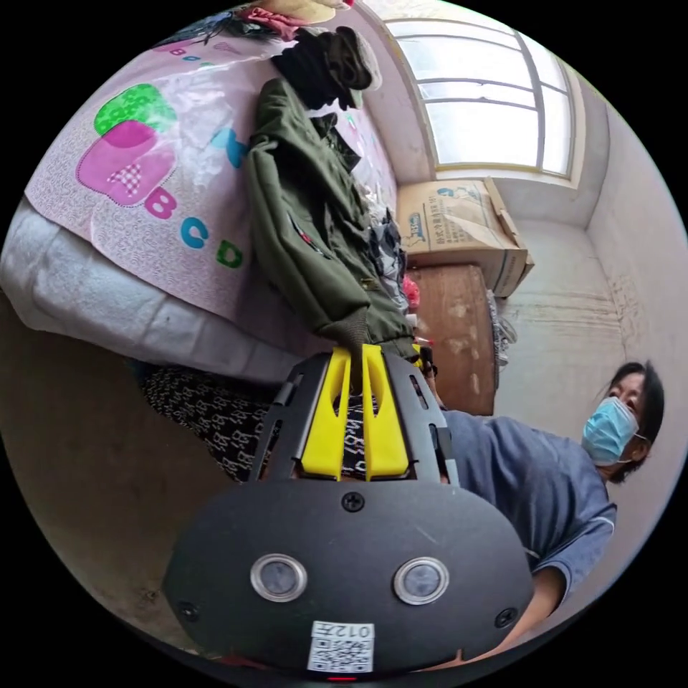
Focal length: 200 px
Give me the range from the camera to point x=467, y=381.
113.2 cm.
Give me the range from the camera to point x=480, y=287.
124.3 cm.
Give me the range from the camera to point x=409, y=442.
6.8 cm.
